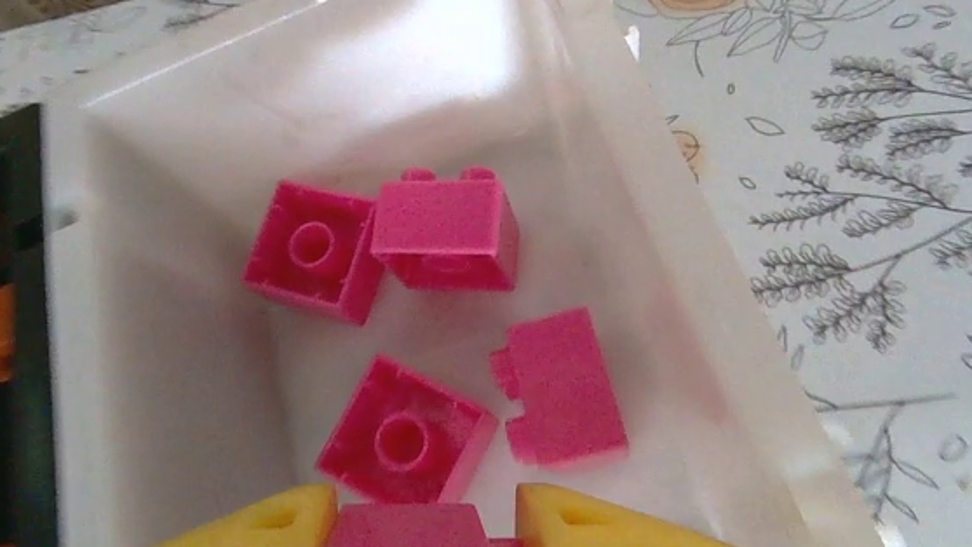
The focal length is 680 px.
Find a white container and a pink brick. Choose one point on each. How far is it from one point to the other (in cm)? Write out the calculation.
White container: at (462, 44), depth ~ 16.3 cm
Pink brick: at (551, 370), depth ~ 14.7 cm
Difference across the image ~ 7.8 cm
Depth difference = 16.3 - 14.7 = 1.6 cm
Distance = sqrt(difference across the image**2 + depth difference**2) = sqrt(7.8**2 + 1.6**2) = 8.0 cm
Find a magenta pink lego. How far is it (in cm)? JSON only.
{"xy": [446, 234], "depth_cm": 16.5}
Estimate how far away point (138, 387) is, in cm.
13.3
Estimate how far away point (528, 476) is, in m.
0.171
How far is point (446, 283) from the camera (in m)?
0.186
